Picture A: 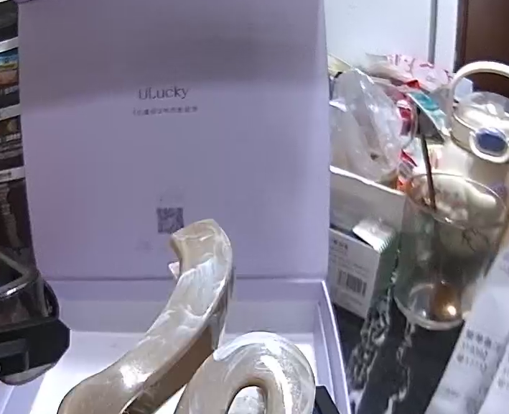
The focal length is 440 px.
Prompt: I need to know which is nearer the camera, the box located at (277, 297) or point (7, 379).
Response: Point (7, 379).

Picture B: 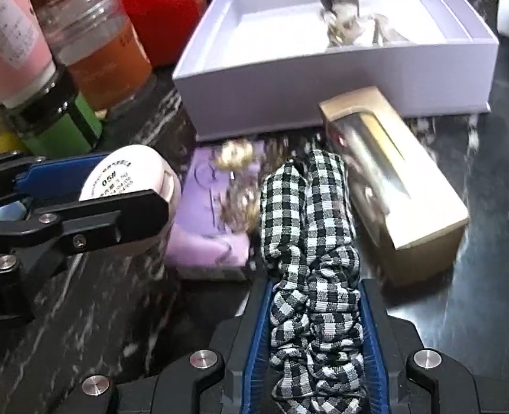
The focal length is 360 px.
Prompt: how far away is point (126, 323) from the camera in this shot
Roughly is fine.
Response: 20 centimetres.

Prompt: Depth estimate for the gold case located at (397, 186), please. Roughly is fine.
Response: 15 centimetres.

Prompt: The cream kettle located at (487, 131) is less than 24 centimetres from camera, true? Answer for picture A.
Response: No.

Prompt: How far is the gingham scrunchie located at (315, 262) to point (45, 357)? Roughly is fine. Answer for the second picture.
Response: 20 centimetres.

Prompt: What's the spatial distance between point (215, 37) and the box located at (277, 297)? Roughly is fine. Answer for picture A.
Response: 19 centimetres.

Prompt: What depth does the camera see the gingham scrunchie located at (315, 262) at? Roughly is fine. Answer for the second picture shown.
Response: 11 centimetres.

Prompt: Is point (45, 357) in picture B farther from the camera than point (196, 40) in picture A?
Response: No.

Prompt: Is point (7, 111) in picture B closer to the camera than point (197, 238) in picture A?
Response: No.

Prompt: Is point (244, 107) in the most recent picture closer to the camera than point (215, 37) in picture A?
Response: Yes.

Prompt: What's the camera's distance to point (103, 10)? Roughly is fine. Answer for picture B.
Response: 26 centimetres.

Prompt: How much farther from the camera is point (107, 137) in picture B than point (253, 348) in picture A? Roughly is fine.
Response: 22 centimetres.

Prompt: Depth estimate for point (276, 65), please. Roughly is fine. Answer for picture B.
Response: 22 centimetres.

